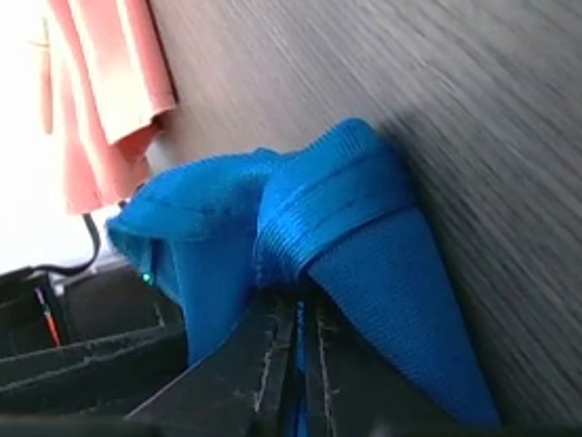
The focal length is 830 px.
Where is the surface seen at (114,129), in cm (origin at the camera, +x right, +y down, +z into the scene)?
(-6.9, -3.5, 32.4)

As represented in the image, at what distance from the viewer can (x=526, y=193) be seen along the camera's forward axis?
0.279 feet

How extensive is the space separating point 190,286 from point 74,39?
218 mm

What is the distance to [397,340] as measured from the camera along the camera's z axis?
103 mm

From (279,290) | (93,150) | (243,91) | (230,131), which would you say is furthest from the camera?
(93,150)

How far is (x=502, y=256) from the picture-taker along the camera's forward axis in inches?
3.70

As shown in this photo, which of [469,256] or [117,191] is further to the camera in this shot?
[117,191]

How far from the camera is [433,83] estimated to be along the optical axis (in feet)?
0.32

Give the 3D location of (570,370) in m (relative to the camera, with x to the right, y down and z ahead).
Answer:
(0.030, 0.016, 0.087)

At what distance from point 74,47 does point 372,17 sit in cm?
23.8

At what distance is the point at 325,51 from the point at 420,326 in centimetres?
5.0

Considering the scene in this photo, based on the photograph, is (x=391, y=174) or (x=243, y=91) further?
(x=243, y=91)

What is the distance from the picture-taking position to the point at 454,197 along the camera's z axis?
102 mm

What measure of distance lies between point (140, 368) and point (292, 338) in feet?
0.13

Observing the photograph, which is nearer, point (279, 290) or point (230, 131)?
point (279, 290)

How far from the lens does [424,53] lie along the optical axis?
0.321ft

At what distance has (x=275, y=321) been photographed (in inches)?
4.71

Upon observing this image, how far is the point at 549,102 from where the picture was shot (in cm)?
7.6

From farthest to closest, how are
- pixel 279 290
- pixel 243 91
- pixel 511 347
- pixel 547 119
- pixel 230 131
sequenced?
pixel 230 131 → pixel 243 91 → pixel 279 290 → pixel 511 347 → pixel 547 119

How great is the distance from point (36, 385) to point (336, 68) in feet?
0.23

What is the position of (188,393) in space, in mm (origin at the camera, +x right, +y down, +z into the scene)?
(-11, 19, 93)

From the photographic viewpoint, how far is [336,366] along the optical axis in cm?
10.2

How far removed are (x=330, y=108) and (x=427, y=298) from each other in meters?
0.05
